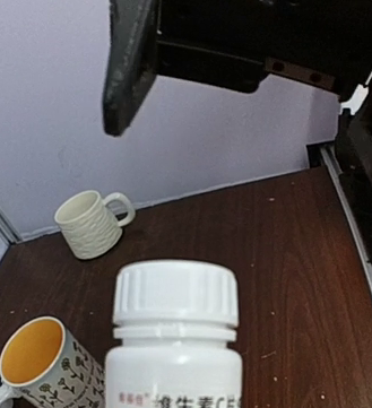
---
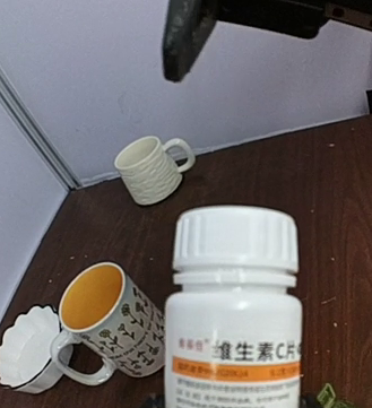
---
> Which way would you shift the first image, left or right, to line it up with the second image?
Right
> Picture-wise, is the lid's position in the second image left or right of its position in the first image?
Right
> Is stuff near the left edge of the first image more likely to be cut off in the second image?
No
